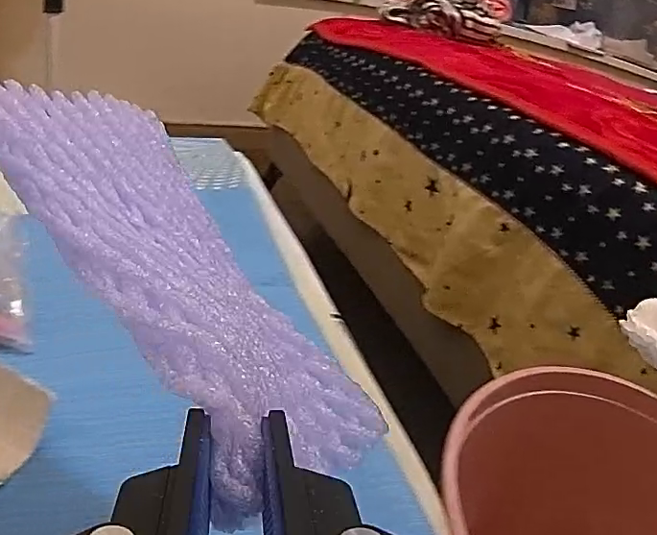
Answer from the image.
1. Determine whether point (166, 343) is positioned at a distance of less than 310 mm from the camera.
yes
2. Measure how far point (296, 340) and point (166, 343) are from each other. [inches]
1.5 in
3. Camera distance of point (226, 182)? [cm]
48.8 cm
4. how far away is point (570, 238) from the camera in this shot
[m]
0.481 m
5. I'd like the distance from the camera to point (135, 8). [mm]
1378 mm
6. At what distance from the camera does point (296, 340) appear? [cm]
16.0 cm
